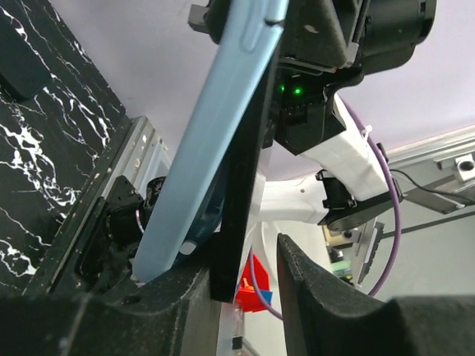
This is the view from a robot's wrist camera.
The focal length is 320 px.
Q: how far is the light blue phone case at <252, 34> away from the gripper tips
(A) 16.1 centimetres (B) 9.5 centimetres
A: (B) 9.5 centimetres
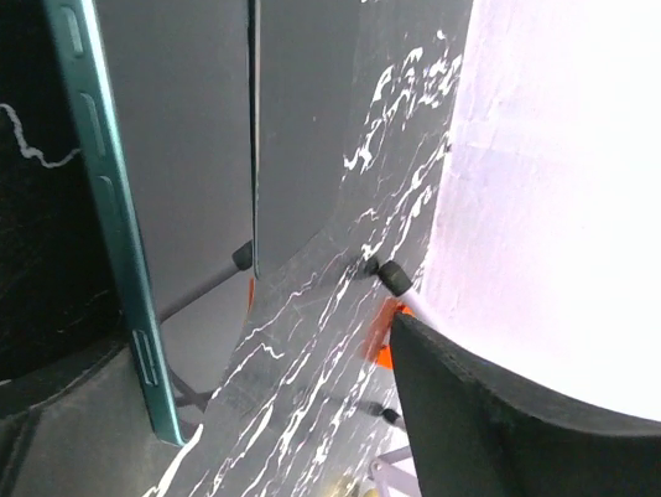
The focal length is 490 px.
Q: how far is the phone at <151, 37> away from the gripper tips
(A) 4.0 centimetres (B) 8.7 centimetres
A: (B) 8.7 centimetres
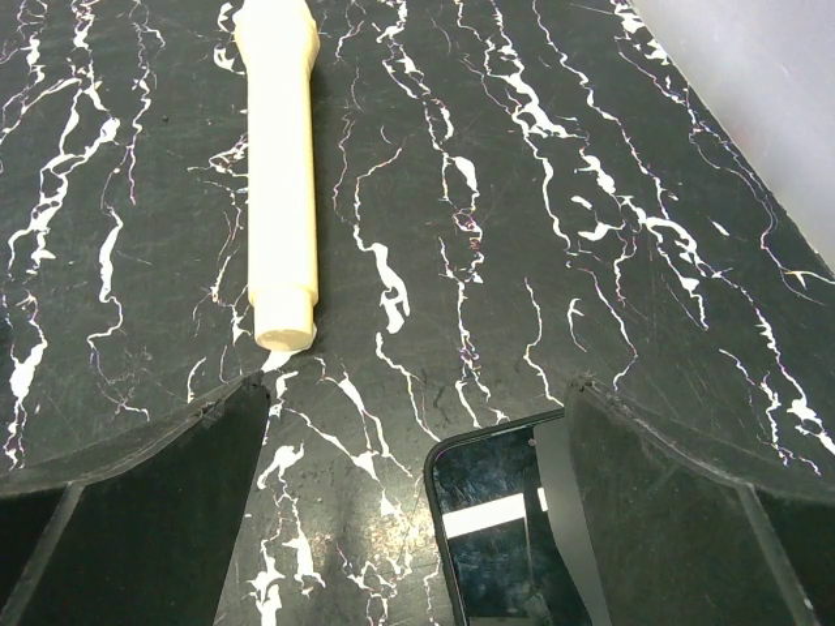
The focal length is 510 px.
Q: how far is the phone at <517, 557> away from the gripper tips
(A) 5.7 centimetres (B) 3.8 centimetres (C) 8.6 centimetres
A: (C) 8.6 centimetres
